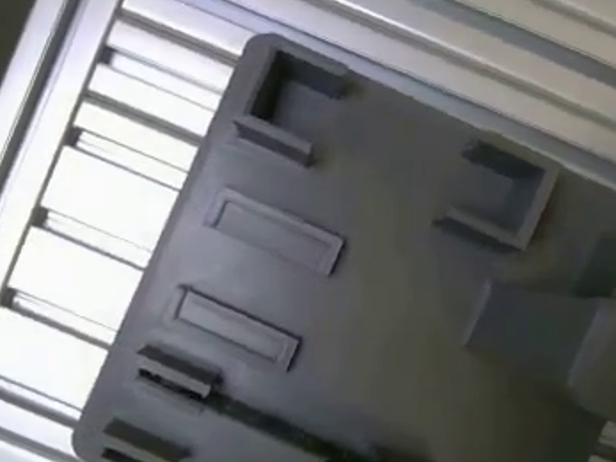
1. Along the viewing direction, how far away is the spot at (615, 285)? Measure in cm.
27.8
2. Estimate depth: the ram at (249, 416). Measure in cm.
29.9
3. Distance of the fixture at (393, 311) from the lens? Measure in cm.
30.8
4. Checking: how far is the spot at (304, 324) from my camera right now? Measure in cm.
30.8
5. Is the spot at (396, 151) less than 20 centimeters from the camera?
no
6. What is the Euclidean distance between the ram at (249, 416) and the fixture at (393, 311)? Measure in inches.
3.1
